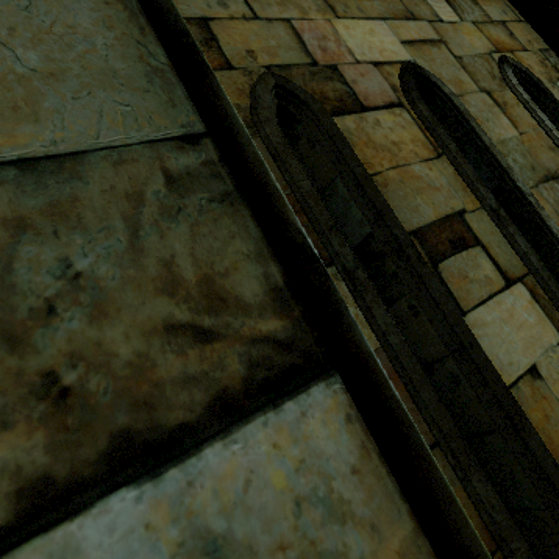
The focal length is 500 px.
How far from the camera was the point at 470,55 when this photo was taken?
2912mm

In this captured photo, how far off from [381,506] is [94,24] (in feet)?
3.72

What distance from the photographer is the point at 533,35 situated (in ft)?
11.4

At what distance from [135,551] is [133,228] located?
0.49 metres

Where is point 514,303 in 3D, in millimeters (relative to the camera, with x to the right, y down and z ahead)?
(966, 89, 2060)

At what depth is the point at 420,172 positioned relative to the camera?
2188 millimetres

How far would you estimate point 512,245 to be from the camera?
7.24 feet

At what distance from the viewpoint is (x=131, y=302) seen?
2.82 feet

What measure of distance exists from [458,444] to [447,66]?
2.11 m

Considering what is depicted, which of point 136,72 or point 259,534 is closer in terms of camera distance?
point 259,534

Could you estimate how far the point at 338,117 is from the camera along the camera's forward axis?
6.95 feet

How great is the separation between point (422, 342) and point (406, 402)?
325 millimetres

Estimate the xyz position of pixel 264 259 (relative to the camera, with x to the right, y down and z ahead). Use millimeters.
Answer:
(-28, -44, 1001)

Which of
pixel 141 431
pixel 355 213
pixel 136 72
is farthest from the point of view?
pixel 355 213

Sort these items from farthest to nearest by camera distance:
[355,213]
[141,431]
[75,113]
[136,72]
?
[355,213] > [136,72] > [75,113] > [141,431]

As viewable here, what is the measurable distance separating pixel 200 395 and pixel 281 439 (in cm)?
15

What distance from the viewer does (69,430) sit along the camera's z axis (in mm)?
754

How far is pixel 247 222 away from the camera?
1.02 metres

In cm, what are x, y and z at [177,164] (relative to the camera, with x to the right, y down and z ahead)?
(-21, -24, 101)

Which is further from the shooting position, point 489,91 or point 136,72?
point 489,91

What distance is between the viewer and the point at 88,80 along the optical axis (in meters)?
1.01

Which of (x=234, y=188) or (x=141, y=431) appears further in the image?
(x=234, y=188)

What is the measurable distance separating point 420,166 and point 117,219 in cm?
165
